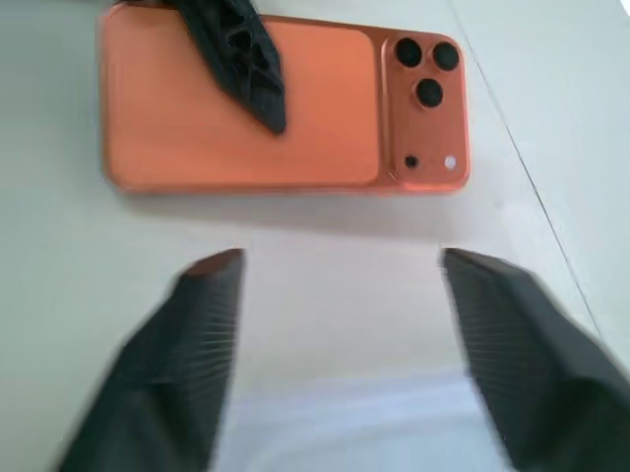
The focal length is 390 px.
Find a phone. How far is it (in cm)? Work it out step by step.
Pixel: (375, 95)
Opposite edges: (101, 97), (465, 97)
Span in the image = 465 − 101 = 364 px
Actual span ≈ 15.5 cm
Distance from the camera = focal length × actual span / span in the image = 390 × 15.5 / 364 = 16.6 cm
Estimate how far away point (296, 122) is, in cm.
15.8
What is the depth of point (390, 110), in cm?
17.1
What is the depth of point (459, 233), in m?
0.22
